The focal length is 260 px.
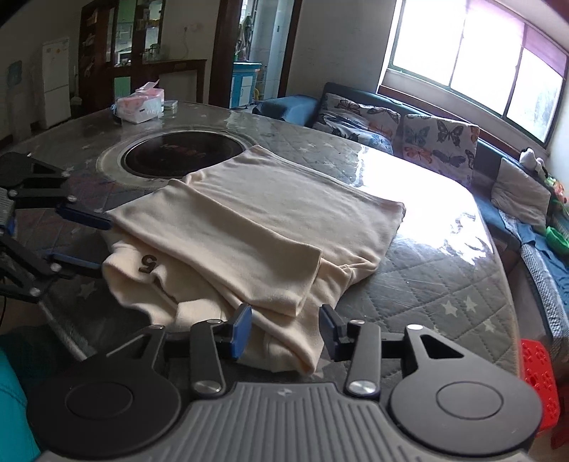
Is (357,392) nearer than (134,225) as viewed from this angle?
Yes

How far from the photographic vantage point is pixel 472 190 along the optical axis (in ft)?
4.975

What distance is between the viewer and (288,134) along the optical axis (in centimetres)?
57.5

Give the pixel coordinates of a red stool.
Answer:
(539,373)

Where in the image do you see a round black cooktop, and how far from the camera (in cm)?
(183, 156), 42.0 cm

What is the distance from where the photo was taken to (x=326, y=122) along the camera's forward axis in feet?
5.425

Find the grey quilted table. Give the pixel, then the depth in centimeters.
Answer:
(437,284), 26.4 centimeters

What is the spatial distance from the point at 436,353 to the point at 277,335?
0.118m

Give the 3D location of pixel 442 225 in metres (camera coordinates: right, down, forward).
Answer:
(0.255, -0.033, 0.370)

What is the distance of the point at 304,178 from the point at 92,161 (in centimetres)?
38.6

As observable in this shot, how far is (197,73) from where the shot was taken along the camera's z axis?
7.053 ft

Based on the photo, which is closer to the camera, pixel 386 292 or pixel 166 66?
pixel 386 292

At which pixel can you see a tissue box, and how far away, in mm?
[141, 103], 530 mm

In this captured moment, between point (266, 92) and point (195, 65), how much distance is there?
79.12 inches

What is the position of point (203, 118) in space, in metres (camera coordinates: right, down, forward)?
(-0.209, -0.333, 0.608)

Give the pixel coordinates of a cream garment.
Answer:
[270, 227]

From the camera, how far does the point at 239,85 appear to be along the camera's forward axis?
9.587ft

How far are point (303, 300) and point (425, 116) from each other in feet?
6.301

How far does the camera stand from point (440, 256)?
306 millimetres

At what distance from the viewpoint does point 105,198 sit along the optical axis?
294 mm

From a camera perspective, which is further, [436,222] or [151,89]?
[151,89]

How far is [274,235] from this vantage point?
0.838 ft
